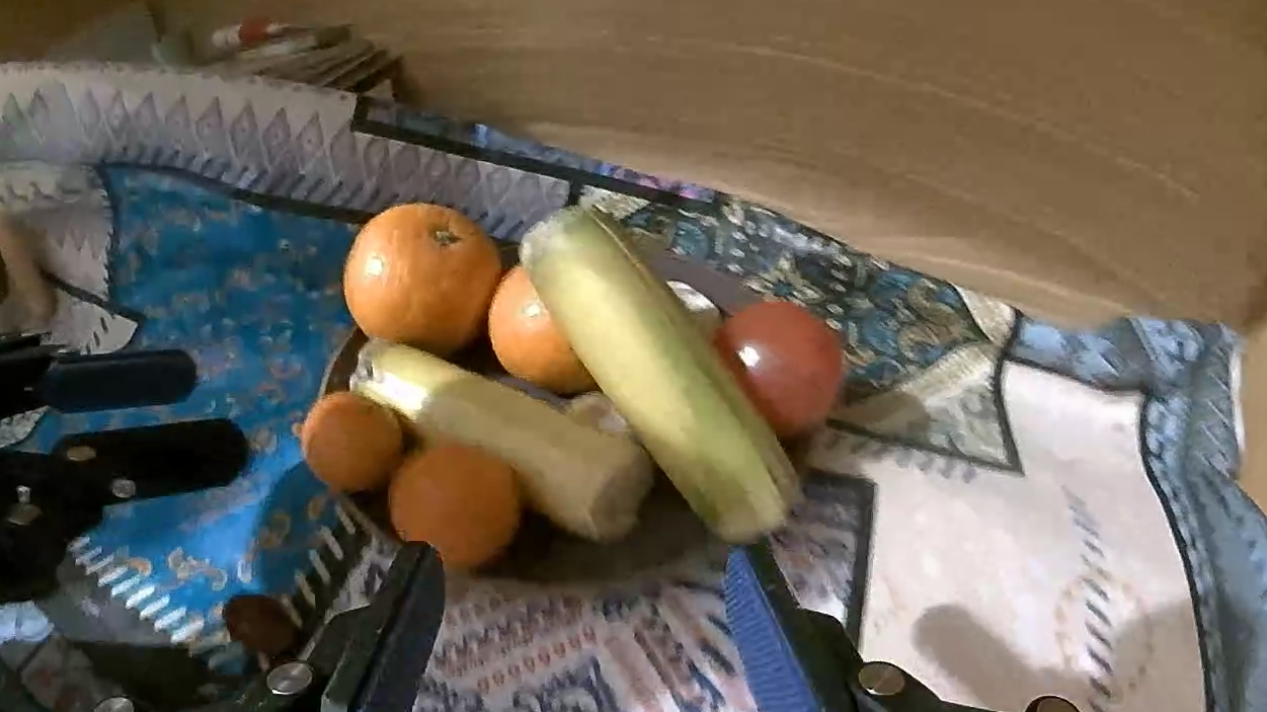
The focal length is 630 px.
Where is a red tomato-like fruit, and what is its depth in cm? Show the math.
Pixel: (781, 353)
Edge pixels: (750, 305), (828, 414)
Size in pixels = √((828 − 750)² + (414 − 305)²) = 134 px
Actual size ≈ 4.5 cm
Depth = focal length × actual size / size in pixels = 630 × 4.5 / 134 = 21.2 cm
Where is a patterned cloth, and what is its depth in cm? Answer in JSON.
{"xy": [1023, 513], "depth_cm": 20.1}
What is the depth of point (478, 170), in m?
0.310
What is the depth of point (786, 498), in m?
0.172
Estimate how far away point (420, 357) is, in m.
0.217
